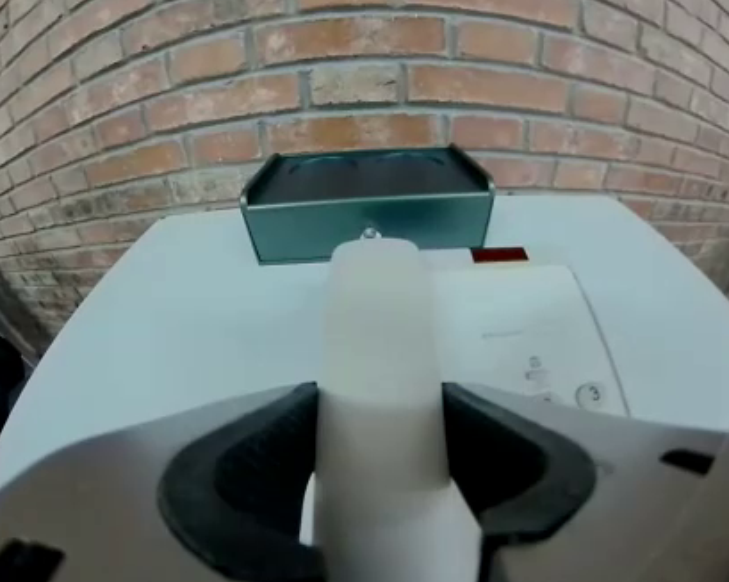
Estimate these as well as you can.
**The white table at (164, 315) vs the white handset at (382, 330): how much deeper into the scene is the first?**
5.3in

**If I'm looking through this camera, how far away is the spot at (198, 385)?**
7.7in

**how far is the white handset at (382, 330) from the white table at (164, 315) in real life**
9.9in

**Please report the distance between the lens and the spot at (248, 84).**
10.6in

